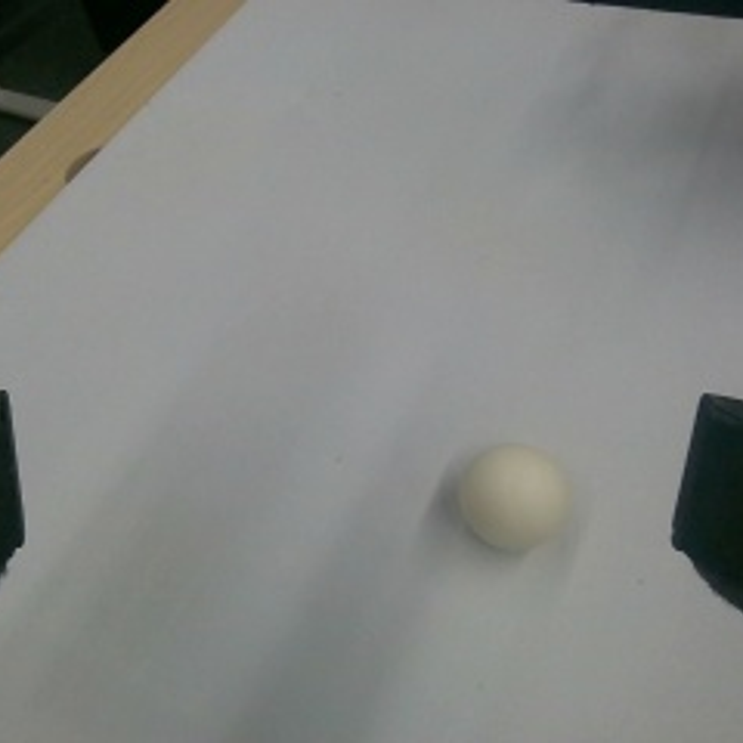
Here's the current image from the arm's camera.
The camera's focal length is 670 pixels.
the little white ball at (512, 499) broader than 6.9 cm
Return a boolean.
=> false
